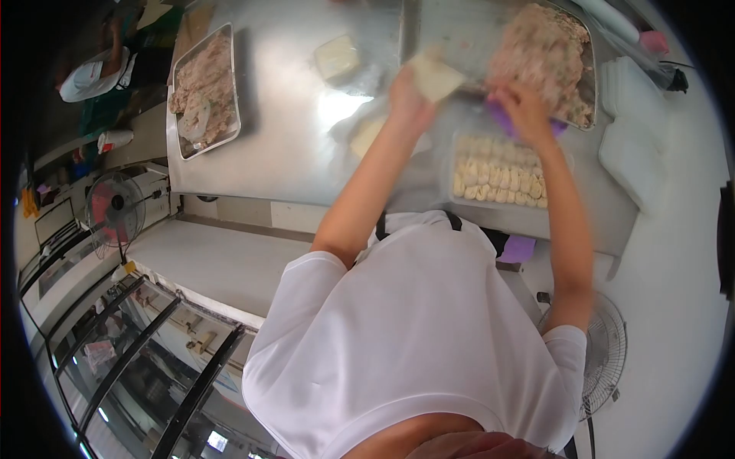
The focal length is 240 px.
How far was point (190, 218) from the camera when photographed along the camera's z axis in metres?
1.78

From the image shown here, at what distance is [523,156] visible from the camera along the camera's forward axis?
1.457ft

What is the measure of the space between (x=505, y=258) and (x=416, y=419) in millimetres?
1265

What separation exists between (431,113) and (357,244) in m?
0.24

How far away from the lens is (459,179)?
1.573ft

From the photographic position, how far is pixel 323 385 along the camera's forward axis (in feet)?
0.57

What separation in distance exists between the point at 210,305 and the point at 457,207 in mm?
1173

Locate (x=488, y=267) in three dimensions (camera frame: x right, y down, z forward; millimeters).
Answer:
(169, 42, 327)

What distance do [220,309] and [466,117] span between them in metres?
1.24

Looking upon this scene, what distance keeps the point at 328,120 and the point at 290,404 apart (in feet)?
1.81

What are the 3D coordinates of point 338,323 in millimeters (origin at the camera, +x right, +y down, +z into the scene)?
(-36, 80, 213)

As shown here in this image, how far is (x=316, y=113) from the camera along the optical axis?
1.658ft

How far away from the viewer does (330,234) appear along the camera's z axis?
35.8cm

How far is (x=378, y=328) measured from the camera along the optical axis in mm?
210

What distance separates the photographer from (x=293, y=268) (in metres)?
0.33

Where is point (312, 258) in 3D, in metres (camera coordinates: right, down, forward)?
(-0.094, 0.026, 0.337)

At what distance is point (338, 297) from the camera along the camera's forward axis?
0.789ft
